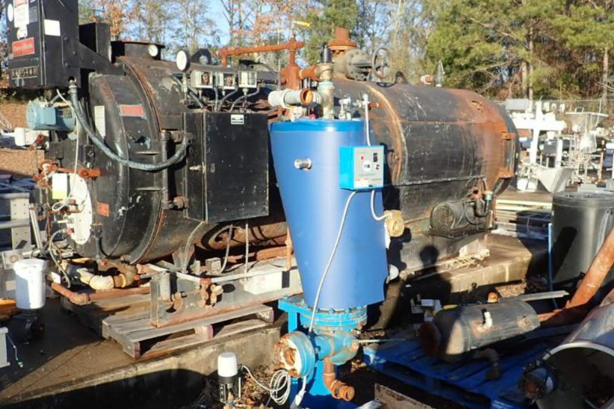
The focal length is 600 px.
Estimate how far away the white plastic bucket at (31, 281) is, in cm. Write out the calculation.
Edges: (28, 258), (31, 310)
Physical size ~ 38.9 cm
Size in pixels = sqrt((31 - 28)**2 + (310 - 258)**2) = 52 px
Distance = focal length * physical size / size in pixels = 600 * 38.9 / 52 = 448.8 cm
